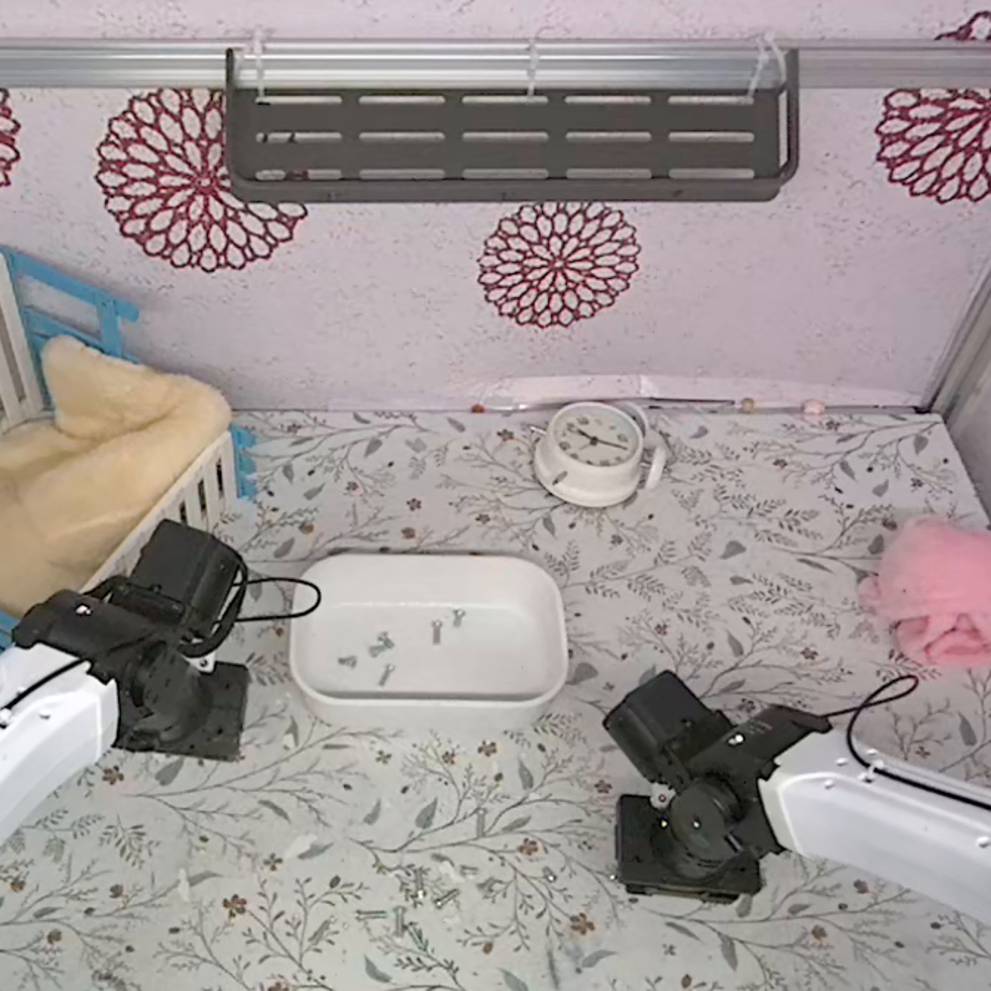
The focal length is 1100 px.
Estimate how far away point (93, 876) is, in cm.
90.4
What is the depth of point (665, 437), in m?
1.211
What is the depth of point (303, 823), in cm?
93.4
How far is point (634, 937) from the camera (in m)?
0.874
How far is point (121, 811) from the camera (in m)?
0.942
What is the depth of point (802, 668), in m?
1.032
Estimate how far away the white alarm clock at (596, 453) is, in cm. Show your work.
Real size ≈ 13.7 cm
Edges: (530, 453), (662, 453)
Apparent size = 662 - 530 = 132 px
Depth = focal length × real size / apparent size = 1100 × 13.7 / 132 = 114.2 cm
